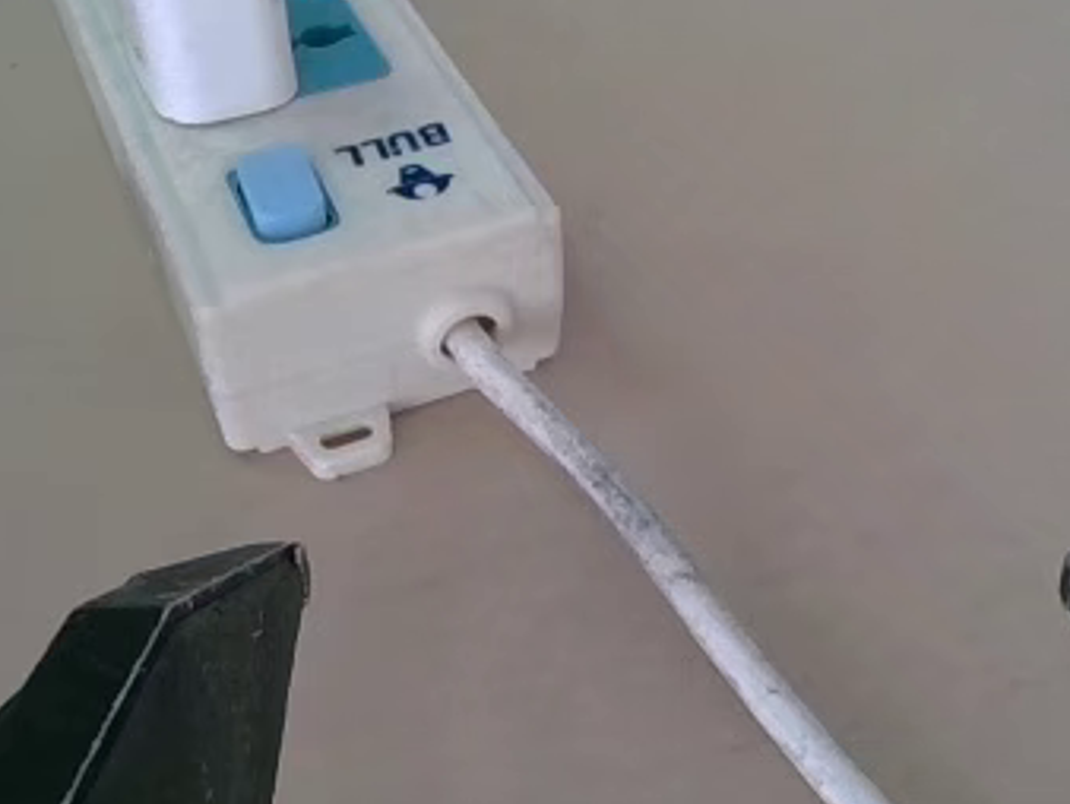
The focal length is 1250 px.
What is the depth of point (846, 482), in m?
0.22
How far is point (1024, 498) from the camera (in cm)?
22.0
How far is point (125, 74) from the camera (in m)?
0.21
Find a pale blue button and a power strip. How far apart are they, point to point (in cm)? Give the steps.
Pale blue button: at (283, 204), depth ≈ 18.8 cm
Power strip: at (362, 219), depth ≈ 19.3 cm
Difference across the image ≈ 1.1 cm
Depth difference = 19.3 - 18.8 = 0.5 cm
Distance = √(difference across the image² + depth difference²) = √(1.1² + 0.5²) = 1.2 cm
